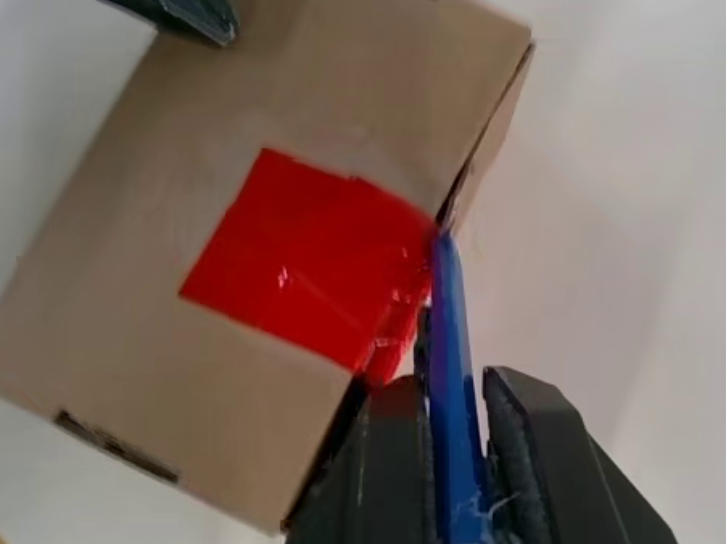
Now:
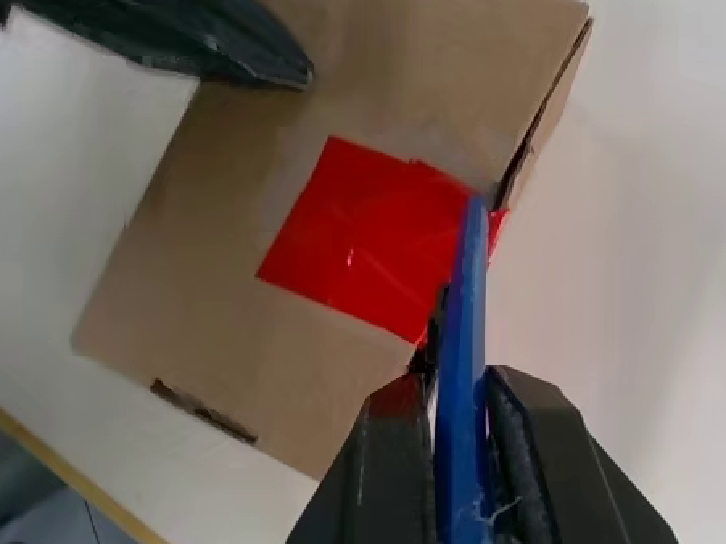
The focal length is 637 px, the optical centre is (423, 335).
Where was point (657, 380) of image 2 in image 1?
hidden
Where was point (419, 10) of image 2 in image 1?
[370, 27]
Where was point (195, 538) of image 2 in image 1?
out of view
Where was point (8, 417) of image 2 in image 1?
out of view
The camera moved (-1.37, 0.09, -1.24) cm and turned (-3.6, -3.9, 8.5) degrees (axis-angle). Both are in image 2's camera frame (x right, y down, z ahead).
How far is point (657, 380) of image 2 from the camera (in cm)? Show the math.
Match in image 1: hidden, so can't triangulate
Estimated depth ~ 21.9 cm
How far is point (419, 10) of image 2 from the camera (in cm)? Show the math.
Match in image 1: (370, 27)
Lens distortion: small
Corrected for the turn = (370, 27) rotated by (3.6, 3.9, -8.5) degrees = (363, -13)
Shift in x = 363 - 419 = -56 px
Pixels from centre = 363 - 423 = -60 px
Depth = (focal length * move right - pixels from centre * move ahead) / shift = (637 * (-1.37) - (-60) * (-1.24)) / (-56) = (-872.69 - 74.4) / (-56) = -947.09 / (-56) = 16.9 cm
